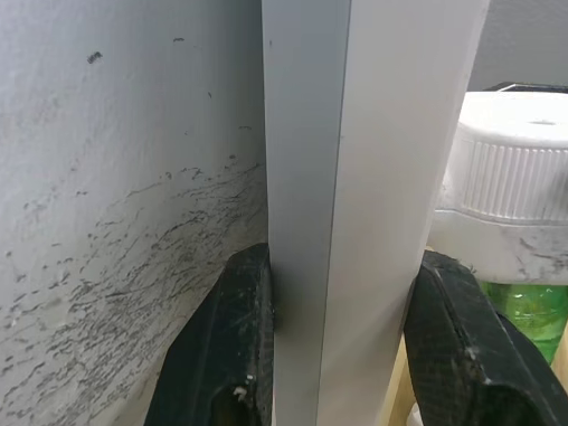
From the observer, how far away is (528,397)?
2.17 inches

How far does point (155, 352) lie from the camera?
0.319 feet

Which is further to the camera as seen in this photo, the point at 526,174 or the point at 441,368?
the point at 526,174

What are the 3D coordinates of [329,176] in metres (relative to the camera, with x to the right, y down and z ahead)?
(0.007, -0.006, 0.067)

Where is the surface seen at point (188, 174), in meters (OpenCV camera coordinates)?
(-0.019, -0.008, 0.091)

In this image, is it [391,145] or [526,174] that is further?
[526,174]

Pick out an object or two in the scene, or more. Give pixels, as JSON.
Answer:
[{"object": "green liquid bottle", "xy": [524, 312]}]

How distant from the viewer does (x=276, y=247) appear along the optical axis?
0.078m

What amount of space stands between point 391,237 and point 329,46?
0.032 metres

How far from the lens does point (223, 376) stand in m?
0.060

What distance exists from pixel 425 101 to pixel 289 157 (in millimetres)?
21

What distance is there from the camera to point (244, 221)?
0.378ft

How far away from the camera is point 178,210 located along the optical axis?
9.1cm

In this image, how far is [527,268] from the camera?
106mm

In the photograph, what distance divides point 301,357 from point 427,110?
0.055 metres

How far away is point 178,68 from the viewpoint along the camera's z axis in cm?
8.0
